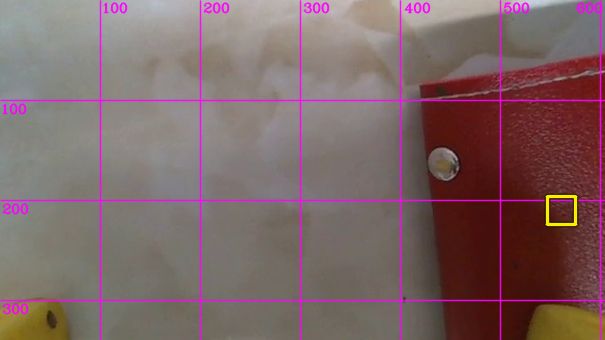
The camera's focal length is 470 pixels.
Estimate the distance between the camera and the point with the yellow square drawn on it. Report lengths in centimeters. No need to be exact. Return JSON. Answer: {"value_cm": 9}
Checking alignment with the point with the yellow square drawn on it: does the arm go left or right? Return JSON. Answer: {"value": "right"}
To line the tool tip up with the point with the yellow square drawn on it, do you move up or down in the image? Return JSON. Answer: {"value": "up"}
